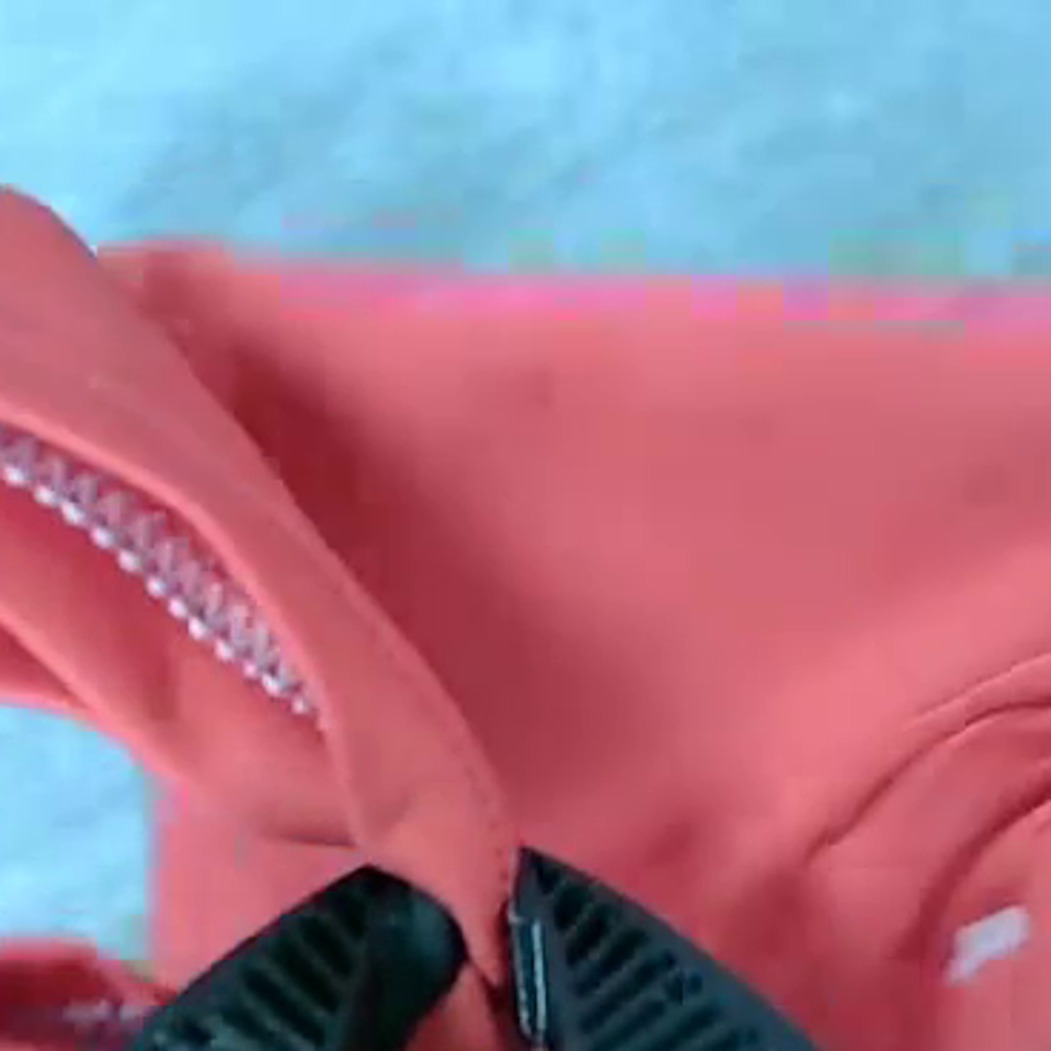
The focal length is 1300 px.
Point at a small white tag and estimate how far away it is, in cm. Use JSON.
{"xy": [995, 935], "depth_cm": 17.1}
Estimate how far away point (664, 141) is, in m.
0.186
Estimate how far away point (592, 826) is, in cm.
16.6
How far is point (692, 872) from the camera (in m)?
0.166
